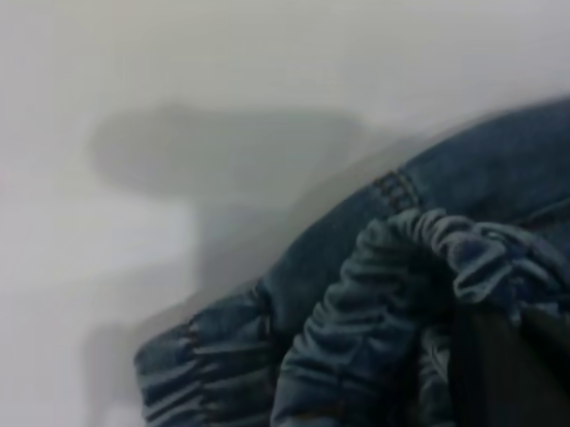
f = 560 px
Input: depth of point column 185, row 412
Use inches. Tell me briefly.
Output: About 6.2 inches.
Input: Would point column 417, row 331 be farther from the viewpoint than point column 435, row 11?
Output: No
Input: Quick check: how far is point column 185, row 412 from point column 288, row 69? Use inches. Tell me briefly.
Output: Best guess: 4.4 inches.
Input: Point column 524, row 168 is how far from the camera? Use inches. Tell me briefly.
Output: 6.9 inches.
